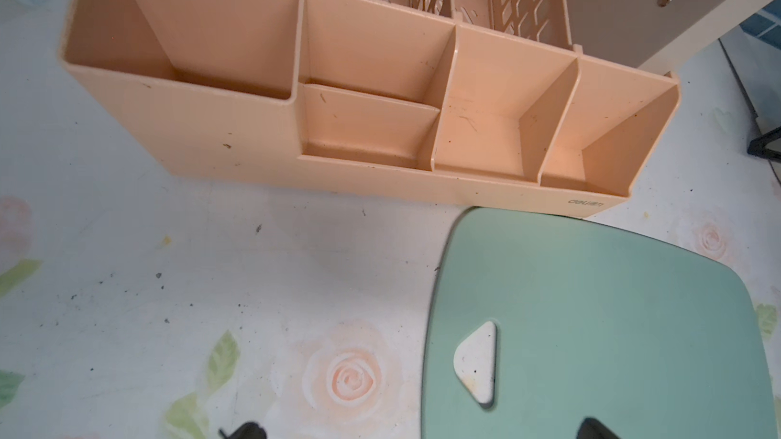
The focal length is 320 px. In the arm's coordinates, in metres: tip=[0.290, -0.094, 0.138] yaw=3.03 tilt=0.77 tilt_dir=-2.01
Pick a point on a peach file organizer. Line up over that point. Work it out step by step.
Peach file organizer: pixel (367, 110)
Spot straight below the gripper: (365, 363)
Gap right in the image ≈ -0.013 m
Gap up in the image ≈ 0.139 m
Image right, in the arm's axes = (cos(yaw), sin(yaw)) = (cos(3.03), sin(3.03)) = (-0.994, 0.111)
Image up, in the arm's axes = (-sin(yaw), cos(yaw)) = (-0.111, -0.994)
Move = gap right × image right + gap up × image up = -0.013 × (-0.994, 0.111) + 0.139 × (-0.111, -0.994) = (-0.003, -0.140) m
Target = tip + move = (0.290, -0.094) + (-0.003, -0.140) = (0.287, -0.234) m
Length of the move = √((-0.003)² + (-0.140)²) = 0.140 m
Lined up before the move (within 0.02 m)? 0.140 ≥ 0.02, so no
